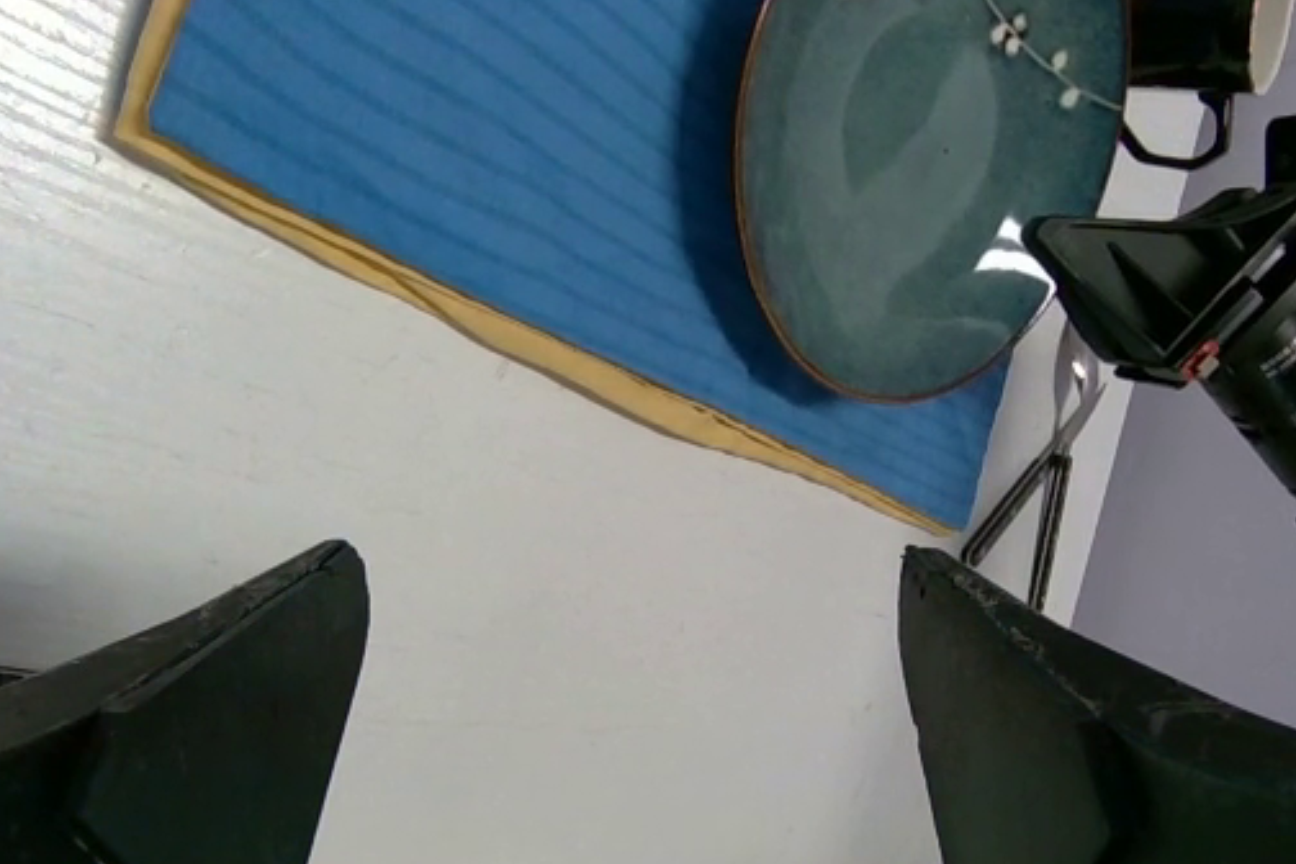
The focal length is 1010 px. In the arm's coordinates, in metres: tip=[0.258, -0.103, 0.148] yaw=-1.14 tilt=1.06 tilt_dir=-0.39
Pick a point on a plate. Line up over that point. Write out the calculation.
Plate: pixel (932, 83)
Spot straight below the gripper: (177, 437)
Offset right in the image ≈ 0.265 m
Offset up in the image ≈ 0.094 m
Image right, in the arm's axes = (cos(yaw), sin(yaw)) = (cos(-1.14), sin(-1.14)) = (0.418, -0.909)
Image up, in the arm's axes = (-sin(yaw), cos(yaw)) = (0.909, 0.418)
Move = offset right * image right + offset up * image up = 0.265 * (0.418, -0.909) + 0.094 * (0.909, 0.418) = (0.196, -0.202) m
Goal = tip + move = (0.258, -0.103) + (0.196, -0.202) = (0.454, -0.305) m
Distance to move = sqrt(0.196^2 + (-0.202)^2) = 0.281 m
Lined up before the move (within 0.02 m)? 0.281 >= 0.02, so no
